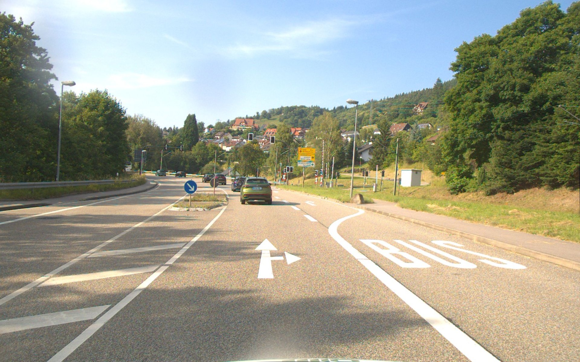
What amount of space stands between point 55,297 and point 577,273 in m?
8.35

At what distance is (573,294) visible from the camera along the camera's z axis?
6929 millimetres

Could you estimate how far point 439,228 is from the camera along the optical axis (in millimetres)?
15304

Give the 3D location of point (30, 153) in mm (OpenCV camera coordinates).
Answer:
(-15491, -1362, 28617)

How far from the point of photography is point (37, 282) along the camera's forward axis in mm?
7220

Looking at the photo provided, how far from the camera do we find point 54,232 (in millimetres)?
13548

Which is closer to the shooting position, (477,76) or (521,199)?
(521,199)

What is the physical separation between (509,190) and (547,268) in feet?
143

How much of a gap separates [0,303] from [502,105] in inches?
2027

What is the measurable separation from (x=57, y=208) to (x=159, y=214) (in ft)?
21.5

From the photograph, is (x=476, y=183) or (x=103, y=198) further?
(x=476, y=183)

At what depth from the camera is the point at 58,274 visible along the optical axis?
7794 millimetres

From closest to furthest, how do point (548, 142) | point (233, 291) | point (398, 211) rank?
point (233, 291), point (398, 211), point (548, 142)

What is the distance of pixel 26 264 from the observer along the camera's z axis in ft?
29.0

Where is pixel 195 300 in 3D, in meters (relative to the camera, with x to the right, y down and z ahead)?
(-1.25, 1.48, 6.15)

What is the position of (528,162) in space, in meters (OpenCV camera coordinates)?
(22.37, -1.46, 46.61)

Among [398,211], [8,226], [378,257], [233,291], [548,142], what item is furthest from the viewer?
[548,142]

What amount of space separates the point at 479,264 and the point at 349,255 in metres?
2.53

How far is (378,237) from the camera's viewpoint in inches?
528

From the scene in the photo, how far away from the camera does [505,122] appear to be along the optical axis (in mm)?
52257

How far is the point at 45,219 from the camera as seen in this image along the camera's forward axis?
17381 mm

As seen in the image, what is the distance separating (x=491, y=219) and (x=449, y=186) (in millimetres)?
42385

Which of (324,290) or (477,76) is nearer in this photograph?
(324,290)
